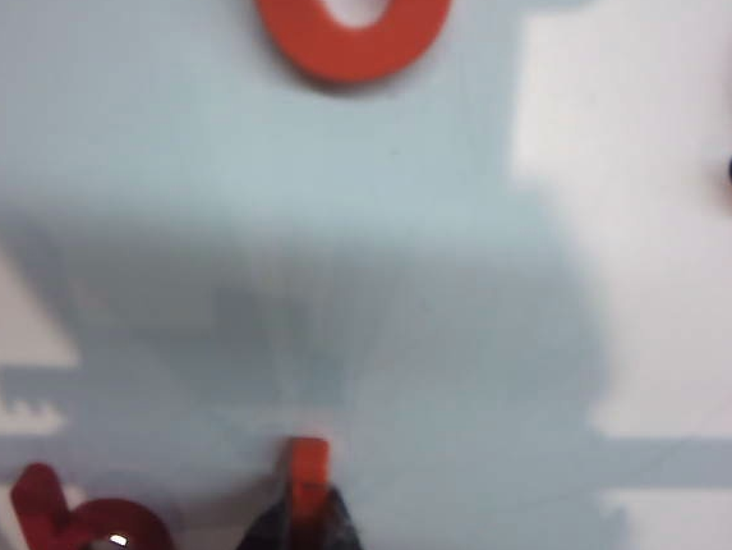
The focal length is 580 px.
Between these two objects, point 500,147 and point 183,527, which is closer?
point 500,147

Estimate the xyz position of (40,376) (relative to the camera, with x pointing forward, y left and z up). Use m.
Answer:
(0.094, 0.053, -0.016)

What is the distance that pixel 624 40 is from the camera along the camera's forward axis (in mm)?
75

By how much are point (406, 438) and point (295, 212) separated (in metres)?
0.043

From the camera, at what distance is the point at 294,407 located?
0.097 meters

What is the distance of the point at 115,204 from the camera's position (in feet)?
0.273

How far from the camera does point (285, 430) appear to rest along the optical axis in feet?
0.323

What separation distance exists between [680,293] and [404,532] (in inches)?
2.48

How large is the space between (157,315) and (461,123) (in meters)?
0.054

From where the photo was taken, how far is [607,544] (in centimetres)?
10.9

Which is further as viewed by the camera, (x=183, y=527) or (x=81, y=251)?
(x=183, y=527)

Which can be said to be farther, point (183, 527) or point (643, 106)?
point (183, 527)

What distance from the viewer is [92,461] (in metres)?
0.100

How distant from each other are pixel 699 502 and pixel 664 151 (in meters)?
0.065

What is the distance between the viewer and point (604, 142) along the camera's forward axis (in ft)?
0.264

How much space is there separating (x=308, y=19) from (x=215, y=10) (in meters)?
0.013

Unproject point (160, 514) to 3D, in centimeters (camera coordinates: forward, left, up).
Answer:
(10.5, 3.7, -4.3)

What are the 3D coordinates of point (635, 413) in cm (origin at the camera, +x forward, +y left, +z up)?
(9.8, -4.5, -2.3)

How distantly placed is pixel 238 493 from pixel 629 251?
77mm

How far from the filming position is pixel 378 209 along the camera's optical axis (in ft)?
0.275

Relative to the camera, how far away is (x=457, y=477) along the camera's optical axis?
103 millimetres
